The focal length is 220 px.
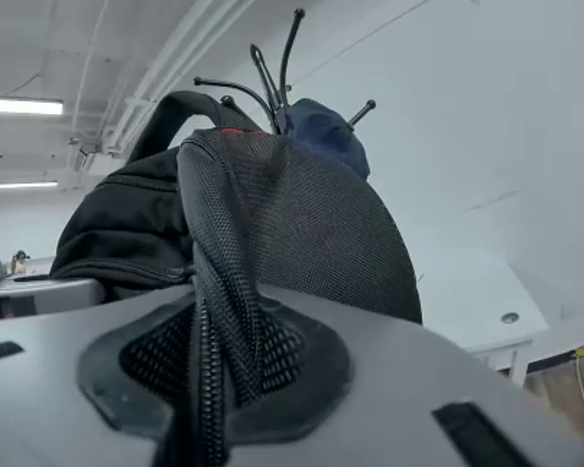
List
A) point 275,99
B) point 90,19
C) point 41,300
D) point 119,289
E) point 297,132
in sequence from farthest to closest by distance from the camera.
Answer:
point 90,19
point 275,99
point 297,132
point 119,289
point 41,300

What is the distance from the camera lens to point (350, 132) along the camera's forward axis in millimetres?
320

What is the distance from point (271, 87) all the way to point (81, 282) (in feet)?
1.599

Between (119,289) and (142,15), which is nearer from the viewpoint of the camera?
(119,289)

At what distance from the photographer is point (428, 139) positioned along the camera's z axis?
3.378 ft

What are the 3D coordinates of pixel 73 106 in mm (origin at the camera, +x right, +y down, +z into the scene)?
(-2927, -1636, 1646)

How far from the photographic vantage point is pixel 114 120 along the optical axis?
6.497 feet

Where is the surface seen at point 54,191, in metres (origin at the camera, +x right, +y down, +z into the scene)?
(-4.871, -0.596, 2.784)

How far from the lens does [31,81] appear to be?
93.3 centimetres

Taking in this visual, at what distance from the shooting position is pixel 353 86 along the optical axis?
1.113 m

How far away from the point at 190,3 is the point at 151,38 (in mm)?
566

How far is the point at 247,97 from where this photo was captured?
146.0 cm

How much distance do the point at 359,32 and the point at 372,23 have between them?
0.093m

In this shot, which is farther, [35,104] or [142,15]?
[142,15]

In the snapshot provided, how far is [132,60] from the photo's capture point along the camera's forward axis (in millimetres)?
1328

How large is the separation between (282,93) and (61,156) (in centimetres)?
461.5

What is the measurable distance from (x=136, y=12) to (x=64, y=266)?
2.674m

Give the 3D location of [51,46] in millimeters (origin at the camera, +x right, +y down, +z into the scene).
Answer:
(-2354, -1819, 783)

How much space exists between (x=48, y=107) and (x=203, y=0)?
1.757 m

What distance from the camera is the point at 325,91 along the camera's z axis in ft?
3.918

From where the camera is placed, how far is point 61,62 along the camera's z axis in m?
1.018

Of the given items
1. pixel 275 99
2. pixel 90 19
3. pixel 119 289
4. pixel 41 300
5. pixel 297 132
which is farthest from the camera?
pixel 90 19

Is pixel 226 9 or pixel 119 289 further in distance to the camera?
pixel 226 9
